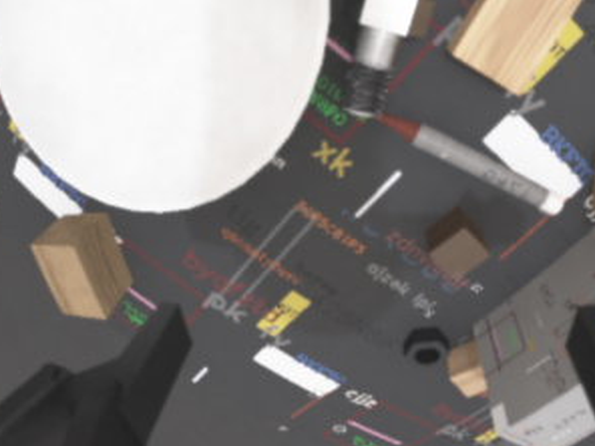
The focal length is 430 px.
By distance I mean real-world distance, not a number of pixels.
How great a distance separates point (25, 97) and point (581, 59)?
0.926ft

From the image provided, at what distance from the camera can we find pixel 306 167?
218mm

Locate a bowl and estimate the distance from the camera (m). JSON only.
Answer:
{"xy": [159, 9], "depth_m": 0.187}

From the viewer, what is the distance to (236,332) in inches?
11.42

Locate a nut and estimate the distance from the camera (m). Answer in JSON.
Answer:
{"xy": [427, 356], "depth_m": 0.264}

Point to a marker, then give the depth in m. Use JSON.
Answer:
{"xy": [475, 163], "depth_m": 0.189}

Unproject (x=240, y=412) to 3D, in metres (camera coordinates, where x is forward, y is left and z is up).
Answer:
(1.599, 0.249, -0.743)

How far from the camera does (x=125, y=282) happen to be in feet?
0.909

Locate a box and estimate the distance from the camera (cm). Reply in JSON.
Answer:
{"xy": [539, 330], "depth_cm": 20.0}

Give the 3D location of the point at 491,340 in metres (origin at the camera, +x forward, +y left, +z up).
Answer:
(0.229, -0.110, -0.071)

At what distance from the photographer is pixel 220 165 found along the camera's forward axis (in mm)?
194

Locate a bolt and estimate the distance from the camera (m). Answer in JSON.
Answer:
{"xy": [378, 39], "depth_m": 0.156}

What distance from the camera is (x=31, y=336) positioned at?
66.09 inches

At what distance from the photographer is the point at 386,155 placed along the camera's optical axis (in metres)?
0.207

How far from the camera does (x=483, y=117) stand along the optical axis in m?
0.187

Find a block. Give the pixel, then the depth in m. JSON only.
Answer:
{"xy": [457, 244], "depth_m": 0.199}

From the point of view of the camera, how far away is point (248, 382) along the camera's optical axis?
0.318m
